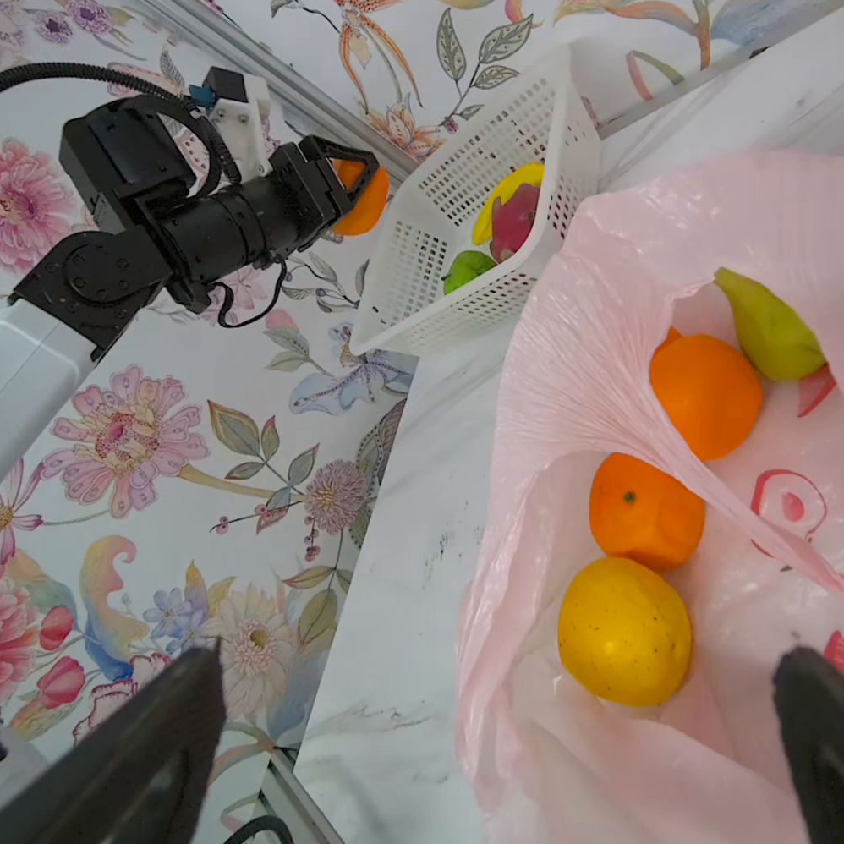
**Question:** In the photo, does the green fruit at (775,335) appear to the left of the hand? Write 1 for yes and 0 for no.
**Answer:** 0

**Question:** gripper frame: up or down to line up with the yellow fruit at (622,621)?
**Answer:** Move the gripper down.

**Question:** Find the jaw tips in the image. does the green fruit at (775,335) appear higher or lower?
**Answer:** In the image, the green fruit at (775,335) appears higher than the jaw tips.

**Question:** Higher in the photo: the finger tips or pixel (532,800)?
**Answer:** In the photo, the finger tips appear higher than pixel (532,800).

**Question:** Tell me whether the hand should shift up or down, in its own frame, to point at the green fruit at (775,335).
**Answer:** It's down.

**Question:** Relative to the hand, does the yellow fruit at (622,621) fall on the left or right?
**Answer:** Looks like right.

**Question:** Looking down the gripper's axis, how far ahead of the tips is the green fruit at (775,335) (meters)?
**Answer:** Estimated 0.246 meters.

